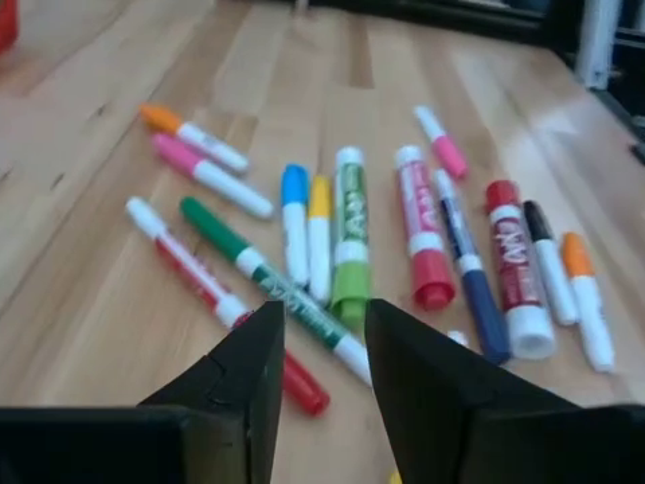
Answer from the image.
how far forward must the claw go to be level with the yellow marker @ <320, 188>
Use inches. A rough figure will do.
around 5 in
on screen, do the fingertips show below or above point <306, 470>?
above
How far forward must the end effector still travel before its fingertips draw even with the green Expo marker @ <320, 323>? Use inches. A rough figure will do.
around 2 in
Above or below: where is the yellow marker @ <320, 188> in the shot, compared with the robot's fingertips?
above
